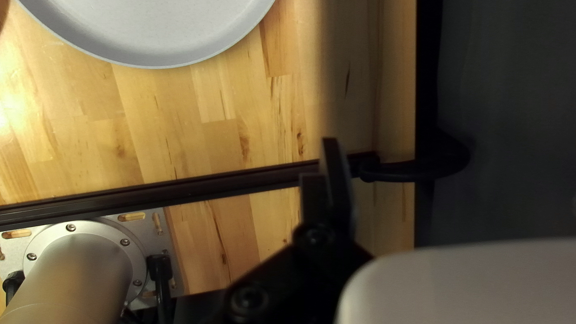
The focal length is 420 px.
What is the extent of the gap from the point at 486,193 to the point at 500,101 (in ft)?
0.352

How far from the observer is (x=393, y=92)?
0.431 meters

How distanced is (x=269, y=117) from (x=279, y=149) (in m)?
0.036

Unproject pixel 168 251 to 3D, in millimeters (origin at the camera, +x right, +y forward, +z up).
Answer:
(-134, 477, -100)

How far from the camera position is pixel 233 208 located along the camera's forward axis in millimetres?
466

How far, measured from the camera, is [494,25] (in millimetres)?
418

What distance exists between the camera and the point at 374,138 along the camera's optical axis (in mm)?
455

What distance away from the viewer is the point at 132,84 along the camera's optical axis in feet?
1.322

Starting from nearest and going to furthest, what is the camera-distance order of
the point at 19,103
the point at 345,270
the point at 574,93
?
1. the point at 345,270
2. the point at 574,93
3. the point at 19,103

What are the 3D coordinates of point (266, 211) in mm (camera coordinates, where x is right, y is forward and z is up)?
(-24, 473, -55)

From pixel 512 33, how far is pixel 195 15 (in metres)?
0.295

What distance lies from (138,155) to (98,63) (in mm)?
96

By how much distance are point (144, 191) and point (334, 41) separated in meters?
0.245

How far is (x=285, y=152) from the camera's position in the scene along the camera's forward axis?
450 millimetres

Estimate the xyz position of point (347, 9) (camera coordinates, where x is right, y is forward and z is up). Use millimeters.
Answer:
(56, 400, 144)

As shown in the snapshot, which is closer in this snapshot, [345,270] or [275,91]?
[345,270]

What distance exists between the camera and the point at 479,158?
476 mm

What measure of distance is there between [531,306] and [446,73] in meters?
0.478

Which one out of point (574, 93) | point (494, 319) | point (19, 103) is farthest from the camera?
point (19, 103)

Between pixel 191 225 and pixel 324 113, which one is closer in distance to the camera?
pixel 324 113

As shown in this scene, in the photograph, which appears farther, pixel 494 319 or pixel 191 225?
pixel 191 225

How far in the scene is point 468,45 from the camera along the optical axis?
1.508ft

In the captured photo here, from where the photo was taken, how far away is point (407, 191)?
1.597 ft
